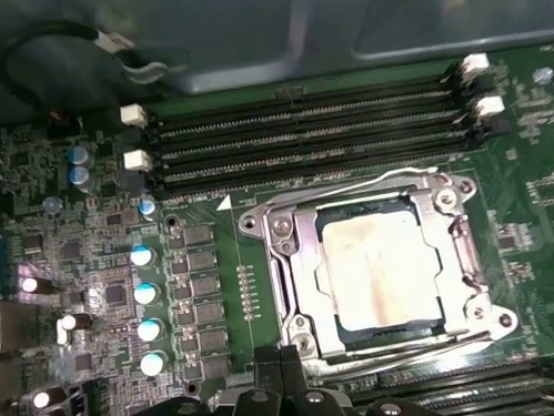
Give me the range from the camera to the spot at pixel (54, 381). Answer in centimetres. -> 16.6 cm
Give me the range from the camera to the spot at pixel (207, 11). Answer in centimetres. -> 15.2 cm
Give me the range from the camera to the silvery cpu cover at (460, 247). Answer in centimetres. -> 18.2 cm
